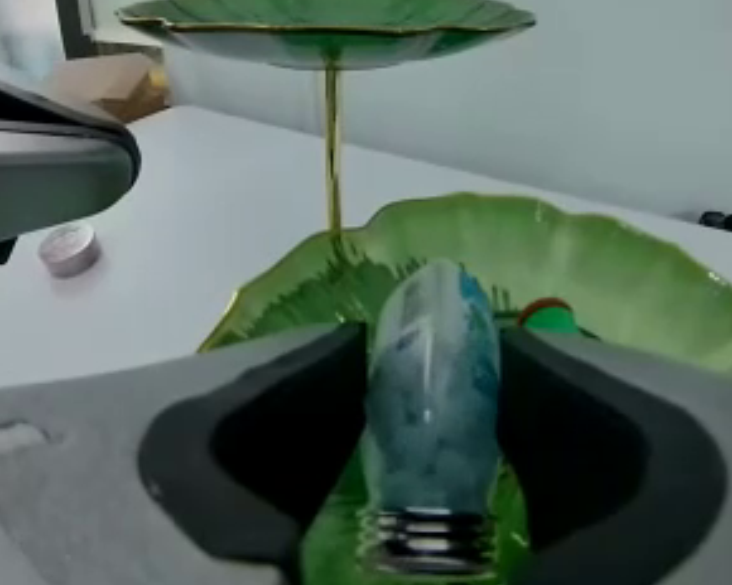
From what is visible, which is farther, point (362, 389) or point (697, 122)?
point (697, 122)

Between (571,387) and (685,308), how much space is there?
9.9 centimetres

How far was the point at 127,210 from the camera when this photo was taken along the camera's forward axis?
1.518 ft

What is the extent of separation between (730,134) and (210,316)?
2.477ft

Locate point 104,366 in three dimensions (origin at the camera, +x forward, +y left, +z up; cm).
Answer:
(32.0, 22.0, -7.6)

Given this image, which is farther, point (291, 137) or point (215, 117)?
point (215, 117)

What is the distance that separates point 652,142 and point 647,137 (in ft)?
0.043

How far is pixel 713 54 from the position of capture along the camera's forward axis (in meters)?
0.335

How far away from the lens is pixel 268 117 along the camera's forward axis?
0.711m

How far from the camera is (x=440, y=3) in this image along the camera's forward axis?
0.521ft

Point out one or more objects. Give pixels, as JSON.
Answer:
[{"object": "small clear bottle", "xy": [432, 414]}]

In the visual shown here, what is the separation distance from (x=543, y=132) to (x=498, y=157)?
0.300 feet

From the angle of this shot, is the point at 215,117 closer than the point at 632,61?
No

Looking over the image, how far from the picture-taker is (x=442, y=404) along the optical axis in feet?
0.330

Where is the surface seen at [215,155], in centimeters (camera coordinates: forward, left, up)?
(55.3, 23.8, 19.7)

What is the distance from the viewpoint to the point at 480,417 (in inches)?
4.07

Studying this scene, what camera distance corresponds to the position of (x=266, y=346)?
99 mm

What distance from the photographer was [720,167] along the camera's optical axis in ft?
1.483
